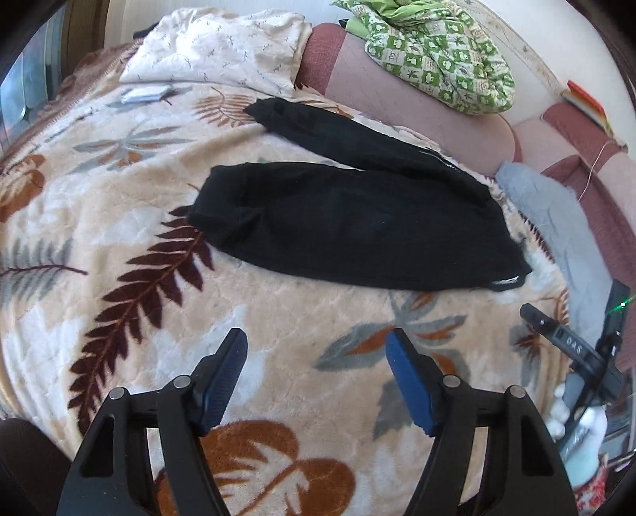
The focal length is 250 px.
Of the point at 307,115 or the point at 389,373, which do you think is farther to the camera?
the point at 307,115

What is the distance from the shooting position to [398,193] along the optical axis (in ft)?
0.980

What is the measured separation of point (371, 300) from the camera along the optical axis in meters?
0.198

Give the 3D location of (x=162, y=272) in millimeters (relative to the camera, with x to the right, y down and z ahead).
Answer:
(-107, 3, 146)

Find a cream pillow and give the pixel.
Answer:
(215, 48)

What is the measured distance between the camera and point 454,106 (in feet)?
1.468

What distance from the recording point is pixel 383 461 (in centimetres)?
12.6

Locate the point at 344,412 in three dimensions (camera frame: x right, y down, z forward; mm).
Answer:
(19, 96, 140)

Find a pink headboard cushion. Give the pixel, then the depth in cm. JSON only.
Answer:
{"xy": [417, 107], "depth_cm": 48.0}

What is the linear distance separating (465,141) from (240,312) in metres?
0.706

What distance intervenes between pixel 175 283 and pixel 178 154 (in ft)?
0.467

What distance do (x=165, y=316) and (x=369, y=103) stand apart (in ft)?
1.973

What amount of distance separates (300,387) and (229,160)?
0.232m

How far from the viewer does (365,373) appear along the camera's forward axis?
0.161 meters

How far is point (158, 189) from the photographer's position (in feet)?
0.574

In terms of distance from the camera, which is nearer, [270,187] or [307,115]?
[270,187]

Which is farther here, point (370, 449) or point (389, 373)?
point (389, 373)

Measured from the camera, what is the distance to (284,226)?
20.0 centimetres

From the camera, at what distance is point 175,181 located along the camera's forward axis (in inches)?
7.60
